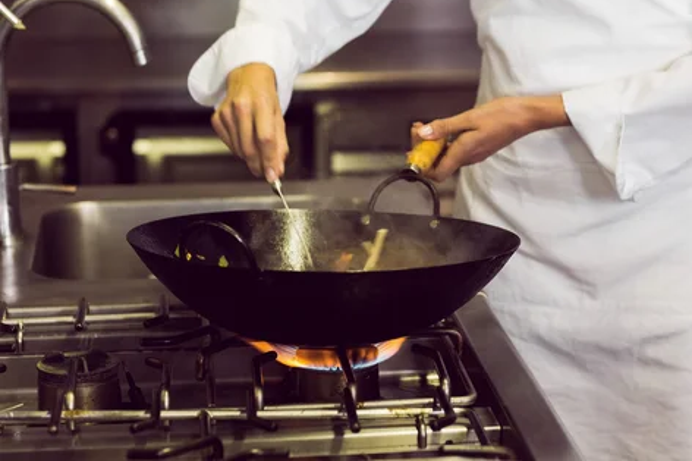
In this image, the depth of the cooking utensil at (336,287) is roughly 5.1 feet.
